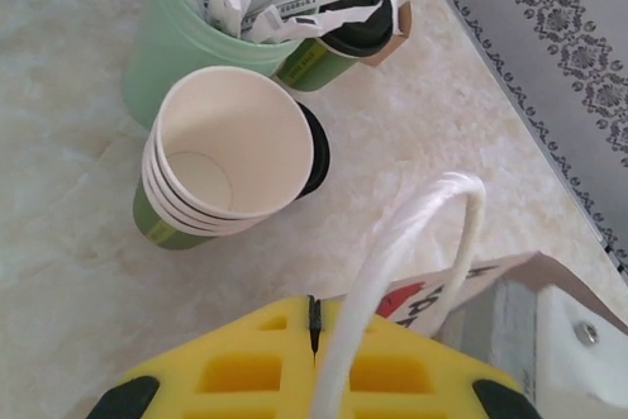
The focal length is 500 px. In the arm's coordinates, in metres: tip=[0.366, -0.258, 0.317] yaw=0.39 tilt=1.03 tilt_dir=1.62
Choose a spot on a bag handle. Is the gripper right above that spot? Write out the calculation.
Bag handle: at (324, 408)
Spot straight below the gripper: (93, 380)
Gap right in the picture ≈ -0.016 m, ignoring height (the point only appears right of the landing spot because of the viewpoint)
Gap up in the picture ≈ -0.014 m
Picture right, in the arm's axes = (cos(yaw), sin(yaw)) = (cos(0.39), sin(0.39)) = (0.925, 0.380)
Picture up, in the arm's axes = (-sin(yaw), cos(yaw)) = (-0.380, 0.925)
Move = gap right × picture right + gap up × picture up = -0.016 × (0.925, 0.380) + (-0.014) × (-0.380, 0.925) = (-0.009, -0.019) m
New position = tip + move = (0.366, -0.258) + (-0.009, -0.019) = (0.357, -0.277) m
Distance to move = √((-0.009)² + (-0.019)²) = 0.021 m
Lined up (within 0.02 m)? 0.021 ≥ 0.02, so no
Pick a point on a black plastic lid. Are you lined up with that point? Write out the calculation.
Black plastic lid: at (364, 38)
Spot straight below the gripper: (93, 380)
Gap right in the picture ≈ 0.140 m
Gap up in the picture ≈ 0.249 m
Picture right, in the arm's axes = (cos(yaw), sin(yaw)) = (cos(0.39), sin(0.39)) = (0.925, 0.380)
Picture up, in the arm's axes = (-sin(yaw), cos(yaw)) = (-0.380, 0.925)
Move = gap right × picture right + gap up × picture up = 0.140 × (0.925, 0.380) + 0.249 × (-0.380, 0.925) = (0.035, 0.284) m
New position = tip + move = (0.366, -0.258) + (0.035, 0.284) = (0.401, 0.026) m
Distance to move = √(0.035² + 0.284²) = 0.286 m
Lined up (within 0.02 m)? 0.286 ≥ 0.02, so no
